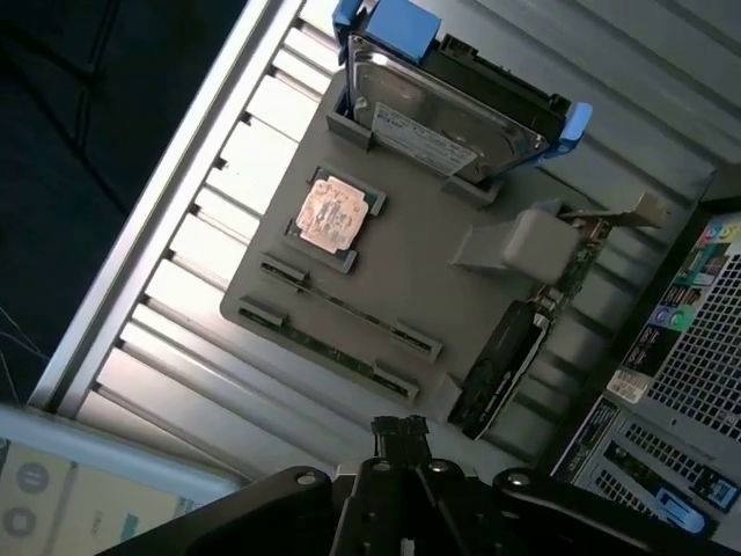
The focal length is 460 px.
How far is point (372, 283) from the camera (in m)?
0.346
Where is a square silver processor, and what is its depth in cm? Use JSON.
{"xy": [332, 213], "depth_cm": 32.9}
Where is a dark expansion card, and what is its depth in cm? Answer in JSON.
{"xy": [511, 353], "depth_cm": 28.2}
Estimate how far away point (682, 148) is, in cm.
35.3
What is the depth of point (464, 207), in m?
0.345
